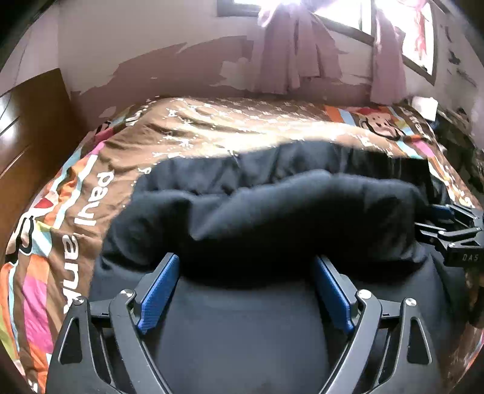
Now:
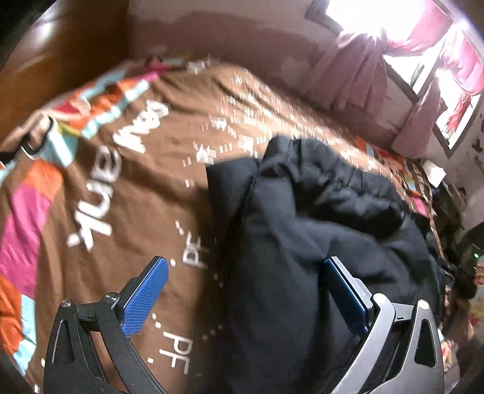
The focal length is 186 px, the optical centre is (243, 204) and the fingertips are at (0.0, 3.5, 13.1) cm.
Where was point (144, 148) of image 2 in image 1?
[95, 221]
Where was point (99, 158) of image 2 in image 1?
[65, 244]
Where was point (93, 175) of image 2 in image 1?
[66, 258]
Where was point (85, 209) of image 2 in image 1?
[67, 284]
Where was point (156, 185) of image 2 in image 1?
[97, 254]
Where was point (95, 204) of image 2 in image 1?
[72, 279]
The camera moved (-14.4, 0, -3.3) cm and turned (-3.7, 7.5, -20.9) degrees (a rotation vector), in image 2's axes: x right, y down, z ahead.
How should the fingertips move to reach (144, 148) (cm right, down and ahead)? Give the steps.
In image 1: (95, 221)
Lens distortion: too large to triangulate
Depth by eye ≈ 26.3 cm
Right of the camera ≈ -16.1 cm
Down from the camera ≈ -9.1 cm
From the fingertips = (right, down, depth) − fingertips = (-16.1, -9.1, 26.3) − (0.0, 3.5, 13.1) = (-16.1, -12.6, 13.2) cm
Would the fingertips close on that exact spot? no
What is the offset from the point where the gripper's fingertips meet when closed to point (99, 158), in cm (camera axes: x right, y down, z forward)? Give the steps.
In image 1: (65, 244)
Lens distortion: too large to triangulate
Depth by eye ≈ 20.2 cm
Right of the camera ≈ -20.7 cm
Down from the camera ≈ -6.6 cm
From the fingertips = (right, down, depth) − fingertips = (-20.7, -6.6, 20.2) − (0.0, 3.5, 13.1) = (-20.7, -10.1, 7.1) cm
Would the fingertips close on that exact spot? no
